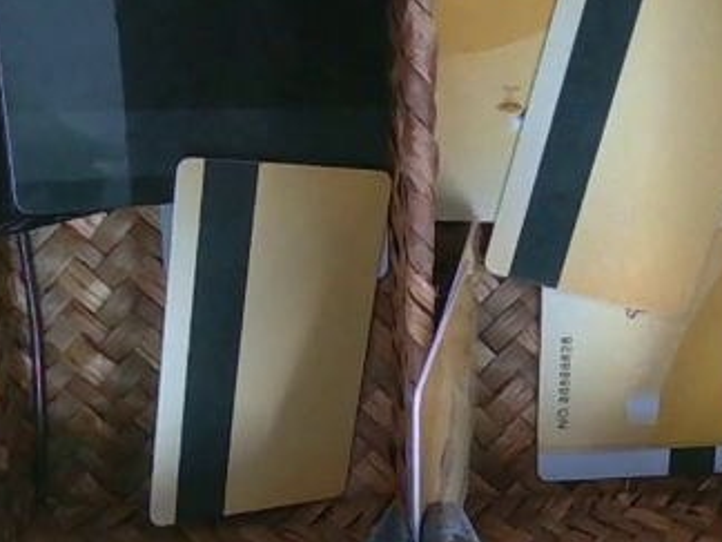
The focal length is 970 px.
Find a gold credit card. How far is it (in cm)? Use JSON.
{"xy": [275, 224], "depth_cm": 21.4}
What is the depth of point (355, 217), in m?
0.226
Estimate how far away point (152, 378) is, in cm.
24.5
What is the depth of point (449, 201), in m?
0.232
